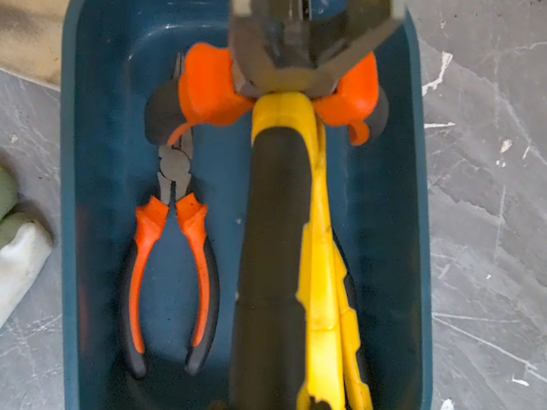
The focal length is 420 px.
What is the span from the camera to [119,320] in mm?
219

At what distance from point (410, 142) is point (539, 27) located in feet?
0.575

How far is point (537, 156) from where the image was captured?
299 millimetres

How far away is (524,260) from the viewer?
296 millimetres

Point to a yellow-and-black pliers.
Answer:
[280, 215]

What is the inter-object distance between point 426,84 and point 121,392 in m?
0.256

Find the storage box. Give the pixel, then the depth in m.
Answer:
[103, 293], 0.201 m

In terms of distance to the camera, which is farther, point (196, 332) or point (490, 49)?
point (490, 49)

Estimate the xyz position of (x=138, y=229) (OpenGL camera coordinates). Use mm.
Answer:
(-73, -12, -226)

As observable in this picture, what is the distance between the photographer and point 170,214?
0.237 meters

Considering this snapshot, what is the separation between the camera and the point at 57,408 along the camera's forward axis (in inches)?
9.10

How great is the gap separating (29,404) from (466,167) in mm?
297

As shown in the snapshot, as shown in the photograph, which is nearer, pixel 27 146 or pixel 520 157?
pixel 27 146

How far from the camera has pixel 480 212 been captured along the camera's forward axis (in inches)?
11.39

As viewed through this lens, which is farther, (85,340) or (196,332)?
(196,332)

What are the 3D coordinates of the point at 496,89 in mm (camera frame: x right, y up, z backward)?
(153, 75, -293)

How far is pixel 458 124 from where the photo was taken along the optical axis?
0.286 m

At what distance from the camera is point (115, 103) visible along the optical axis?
0.224 meters

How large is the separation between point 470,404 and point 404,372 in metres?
0.108
